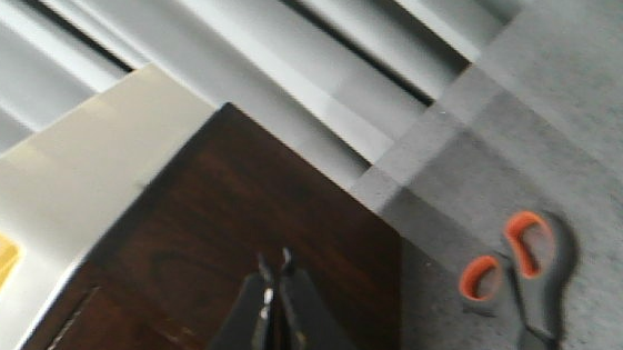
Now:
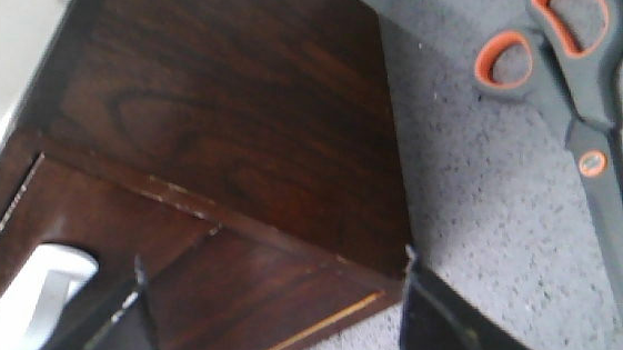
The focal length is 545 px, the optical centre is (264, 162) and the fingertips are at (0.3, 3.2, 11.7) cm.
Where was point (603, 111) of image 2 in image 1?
[544, 323]
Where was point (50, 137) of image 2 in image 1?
[106, 274]
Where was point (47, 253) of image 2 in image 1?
out of view
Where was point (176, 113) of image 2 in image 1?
[201, 277]
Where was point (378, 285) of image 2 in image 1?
out of view
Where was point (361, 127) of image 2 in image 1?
[362, 320]
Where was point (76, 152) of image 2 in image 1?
[120, 290]
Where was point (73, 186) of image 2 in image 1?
[112, 318]
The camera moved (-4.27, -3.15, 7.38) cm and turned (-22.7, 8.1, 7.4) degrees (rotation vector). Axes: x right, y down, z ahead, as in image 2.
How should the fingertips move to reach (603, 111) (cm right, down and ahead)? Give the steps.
Same point in image 1: (544, 323)
Lens distortion: small
With the camera's turn undone = (544, 323) rotated by (22.7, -8.1, -7.4) degrees = (450, 70)
Parallax in x = 450 - 603 = -153 px
Pixels from centre = 450 - 264 = 186 px
Depth = (focal length * move right - pixels from centre * move ahead) / parallax = (545 * (-4.27) - 186 * 7.38) / (-153) = (-2327.15 - 1372.68) / (-153) = -3699.83 / (-153) = 24.2 cm
Right of the camera ≈ 14.9 cm
Down from the camera ≈ -2.2 cm
Offset = (right, down, depth) - fingertips = (14.9, -2.2, 24.2) - (0.3, 3.2, 11.7) = (14.6, -5.4, 12.5) cm
Between the fingers? no
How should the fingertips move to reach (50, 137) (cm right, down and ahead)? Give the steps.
Same point in image 1: (106, 274)
Lens distortion: small
With the camera's turn undone = (106, 274) rotated by (22.7, -8.1, -7.4) degrees = (22, 81)
Parallax in y = 81 - 137 = -56 px
Pixels from centre = 81 - 162 = -81 px
Depth = (focal length * move down - pixels from centre * move ahead) / parallax = (545 * (-3.15) - (-81) * 7.38) / (-56) = (-1716.75 - (-597.78)) / (-56) = -1118.97 / (-56) = 20.0 cm
Right of the camera = (x - centre x) * depth / focal length = (50 - 264) * 20.0 / 545 = -7.9 cm
Down from the camera = (y - centre y) * depth / focal length = (137 - 162) * 20.0 / 545 = -0.9 cm
Offset = (right, down, depth) - fingertips = (-7.9, -0.9, 20.0) - (0.3, 3.2, 11.7) = (-8.2, -4.1, 8.3) cm
Between the fingers? no
